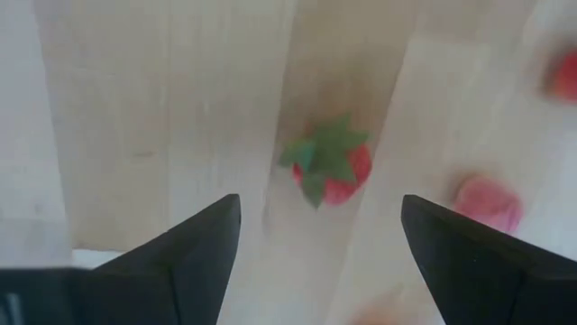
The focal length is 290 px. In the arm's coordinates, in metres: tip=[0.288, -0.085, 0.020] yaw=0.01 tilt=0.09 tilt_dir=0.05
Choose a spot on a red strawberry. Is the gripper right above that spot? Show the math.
Red strawberry: at (563, 86)
Where the gripper would land: (303, 179)
Offset right in the picture ≈ 0.120 m
Offset up in the picture ≈ 0.042 m
Picture right, in the arm's axes = (cos(yaw), sin(yaw)) = (cos(0.01), sin(0.01)) = (1.000, 0.010)
Picture up, in the arm's axes = (-sin(yaw), cos(yaw)) = (-0.010, 1.000)
Move = offset right * picture right + offset up * picture up = 0.120 * (1.000, 0.010) + 0.042 * (-0.010, 1.000) = (0.120, 0.043) m
Target = tip + move = (0.288, -0.085) + (0.120, 0.043) = (0.408, -0.042) m
Length of the move = sqrt(0.120^2 + 0.043^2) = 0.127 m
Lined up (within 0.02 m)? 0.127 >= 0.02, so no
